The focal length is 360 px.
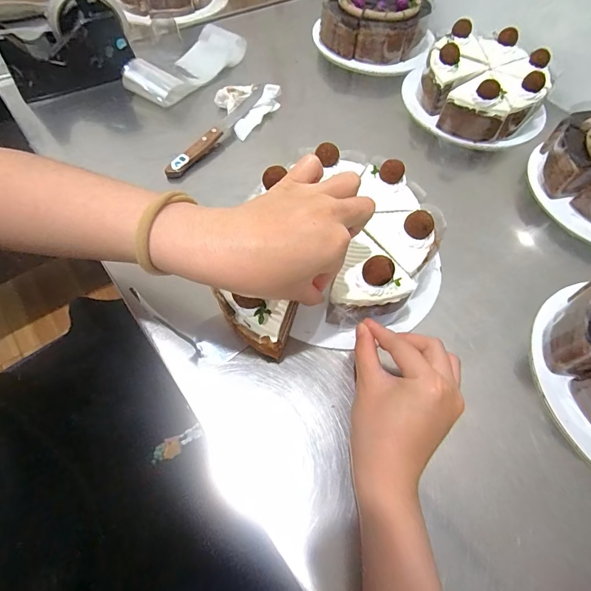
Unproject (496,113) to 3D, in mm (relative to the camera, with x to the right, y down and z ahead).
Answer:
(253, -230, 437)

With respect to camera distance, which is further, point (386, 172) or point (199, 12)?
point (199, 12)

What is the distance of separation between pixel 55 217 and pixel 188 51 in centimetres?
45.4

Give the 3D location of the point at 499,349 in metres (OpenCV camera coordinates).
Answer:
(0.194, 0.051, 0.337)

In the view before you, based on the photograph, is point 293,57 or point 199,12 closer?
point 293,57

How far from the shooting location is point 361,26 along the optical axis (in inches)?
20.78

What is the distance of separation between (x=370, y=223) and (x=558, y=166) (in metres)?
0.261

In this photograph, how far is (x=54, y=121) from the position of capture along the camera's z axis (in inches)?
20.41

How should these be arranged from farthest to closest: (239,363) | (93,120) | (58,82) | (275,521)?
(93,120), (58,82), (239,363), (275,521)

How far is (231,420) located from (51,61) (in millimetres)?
513

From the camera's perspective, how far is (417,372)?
0.246 meters

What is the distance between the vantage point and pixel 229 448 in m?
0.313

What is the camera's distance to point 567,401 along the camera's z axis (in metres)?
0.312

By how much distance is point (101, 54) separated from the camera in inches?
19.21

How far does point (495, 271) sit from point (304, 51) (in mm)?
469

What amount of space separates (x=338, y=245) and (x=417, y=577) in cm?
20.5

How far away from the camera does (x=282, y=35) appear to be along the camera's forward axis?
589mm

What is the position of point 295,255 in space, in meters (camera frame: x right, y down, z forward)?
(0.000, -0.025, 0.225)

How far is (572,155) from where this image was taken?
1.312 feet

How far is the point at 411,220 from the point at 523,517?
0.738m

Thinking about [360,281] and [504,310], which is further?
[504,310]

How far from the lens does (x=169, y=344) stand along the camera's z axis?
33.4cm

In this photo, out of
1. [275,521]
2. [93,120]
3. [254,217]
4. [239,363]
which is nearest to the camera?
[254,217]
